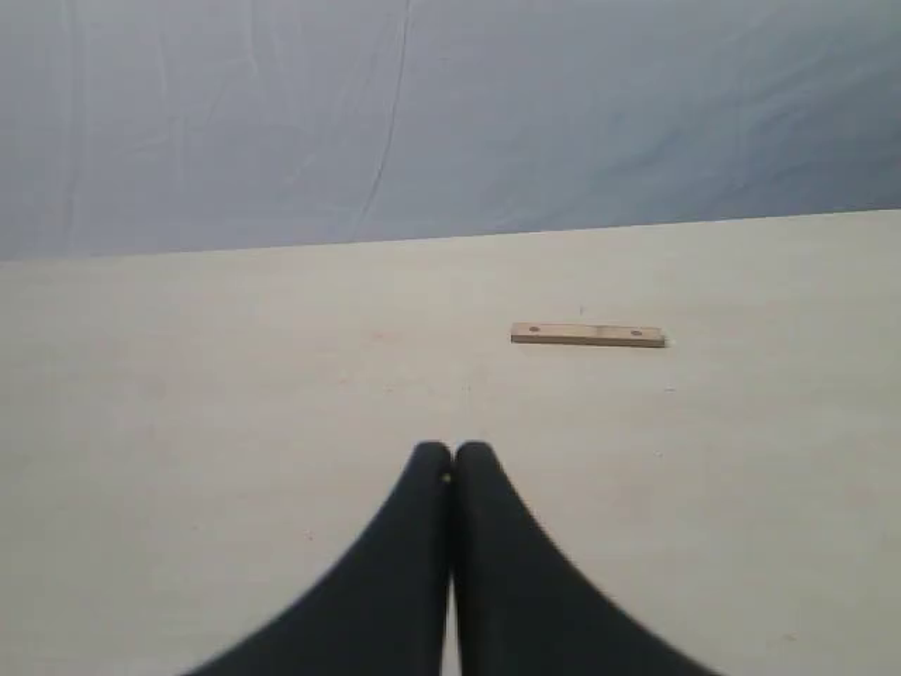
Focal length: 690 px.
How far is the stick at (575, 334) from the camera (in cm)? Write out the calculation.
Actual size ≈ 11.5 cm
Edges: (510, 332), (665, 337)
Size in the image = √((665 − 510)² + (337 − 332)²) = 155 px
Depth = focal length × actual size ÷ size in the image = 690 × 11.5 ÷ 155 = 51.2 cm
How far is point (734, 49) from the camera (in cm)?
80.5
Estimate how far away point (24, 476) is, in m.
0.417
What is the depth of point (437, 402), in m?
0.464
